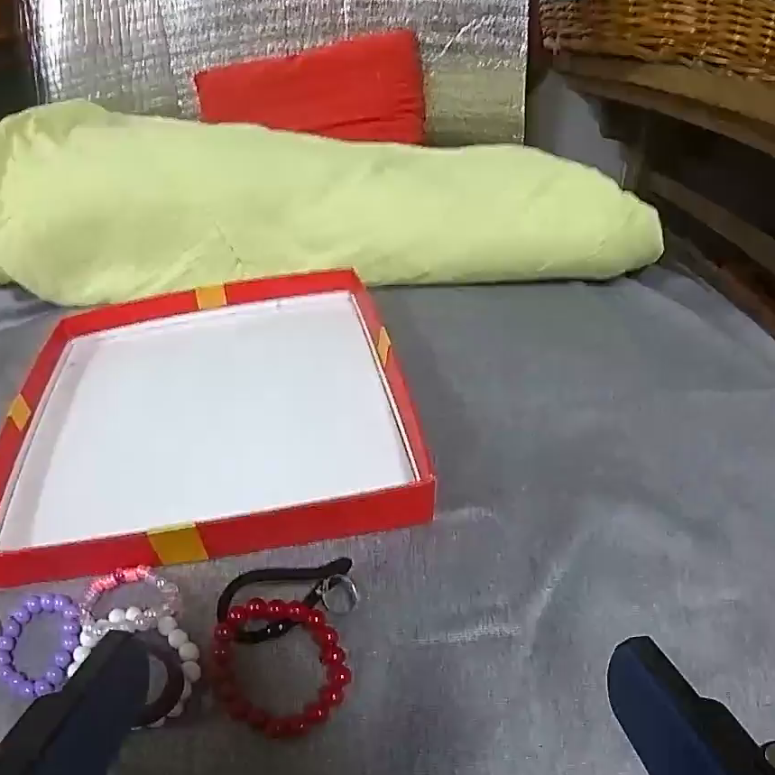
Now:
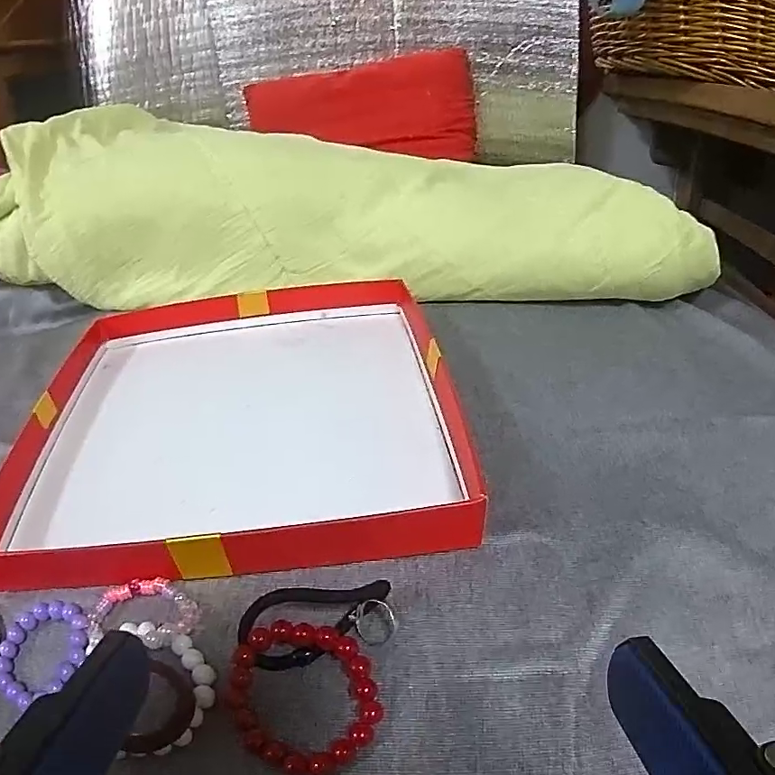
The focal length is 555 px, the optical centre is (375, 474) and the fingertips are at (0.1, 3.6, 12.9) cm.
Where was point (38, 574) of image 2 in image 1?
[27, 569]
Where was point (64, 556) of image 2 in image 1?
[51, 551]
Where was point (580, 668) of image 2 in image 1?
[526, 629]
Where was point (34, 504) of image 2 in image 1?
[17, 503]
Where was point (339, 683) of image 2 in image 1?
[310, 651]
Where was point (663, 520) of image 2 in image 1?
[604, 492]
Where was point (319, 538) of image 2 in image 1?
[286, 521]
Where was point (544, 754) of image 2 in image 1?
[497, 707]
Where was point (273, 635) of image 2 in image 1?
[249, 612]
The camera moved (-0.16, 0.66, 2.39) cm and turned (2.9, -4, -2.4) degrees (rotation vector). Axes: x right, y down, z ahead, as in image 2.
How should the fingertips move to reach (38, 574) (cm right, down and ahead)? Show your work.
Match in image 1: (27, 569)
Lens distortion: too large to triangulate
Estimated depth ~ 24.0 cm
Right of the camera ~ -17.0 cm
Down from the camera ~ 5.0 cm
From the fingertips = (right, down, depth) - fingertips = (-17.0, 5.0, 24.0) - (0.1, 3.6, 12.9) = (-17.1, 1.4, 11.1) cm
Between the fingers? no
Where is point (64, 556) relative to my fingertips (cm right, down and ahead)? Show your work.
Match in image 1: (51, 551)
Lens distortion: too large to triangulate
Estimated depth ~ 23.3 cm
Right of the camera ~ -14.8 cm
Down from the camera ~ 3.9 cm
From the fingertips = (right, down, depth) - fingertips = (-14.8, 3.9, 23.3) - (0.1, 3.6, 12.9) = (-14.9, 0.3, 10.4) cm
Between the fingers? no
